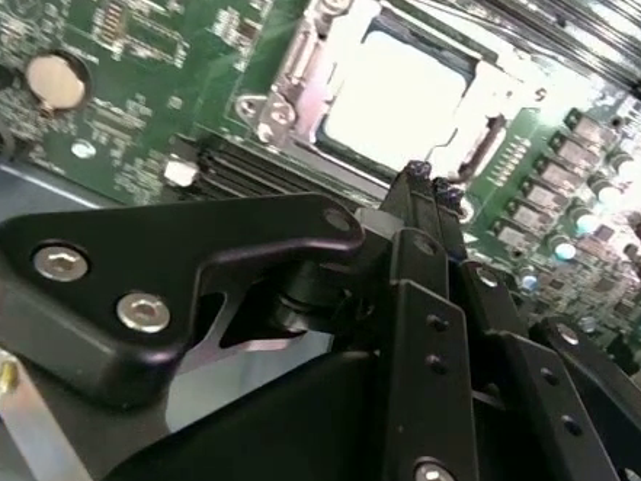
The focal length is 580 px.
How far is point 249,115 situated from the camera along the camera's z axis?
0.731ft

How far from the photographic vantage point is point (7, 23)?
216 mm

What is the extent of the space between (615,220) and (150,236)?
0.204 metres

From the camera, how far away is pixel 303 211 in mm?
109

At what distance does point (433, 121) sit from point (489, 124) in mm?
22

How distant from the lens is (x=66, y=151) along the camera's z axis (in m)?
0.239

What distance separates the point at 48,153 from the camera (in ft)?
0.789

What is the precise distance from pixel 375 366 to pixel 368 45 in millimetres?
143

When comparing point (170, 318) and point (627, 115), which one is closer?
point (170, 318)

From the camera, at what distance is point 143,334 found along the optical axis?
70 mm

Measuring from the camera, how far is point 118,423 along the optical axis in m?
0.071

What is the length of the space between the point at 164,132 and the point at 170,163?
19 millimetres

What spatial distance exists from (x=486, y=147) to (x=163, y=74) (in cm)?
12.3

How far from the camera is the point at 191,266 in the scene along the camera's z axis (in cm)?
8.4

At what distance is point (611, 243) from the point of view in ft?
0.766

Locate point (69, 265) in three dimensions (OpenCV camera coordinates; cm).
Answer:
(-3.1, 0.3, 7.5)

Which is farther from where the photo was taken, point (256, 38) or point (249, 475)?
point (256, 38)

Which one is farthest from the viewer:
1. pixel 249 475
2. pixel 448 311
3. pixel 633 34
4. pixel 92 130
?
pixel 92 130

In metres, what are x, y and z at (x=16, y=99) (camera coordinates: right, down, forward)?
(-0.115, -0.054, 0.231)

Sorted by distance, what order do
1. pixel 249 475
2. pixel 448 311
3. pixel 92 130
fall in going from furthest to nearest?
pixel 92 130 → pixel 448 311 → pixel 249 475

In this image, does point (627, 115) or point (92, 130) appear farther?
point (92, 130)

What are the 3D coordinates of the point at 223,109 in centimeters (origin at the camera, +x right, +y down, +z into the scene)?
(-3.6, -5.0, 22.4)

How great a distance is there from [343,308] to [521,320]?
0.035 m
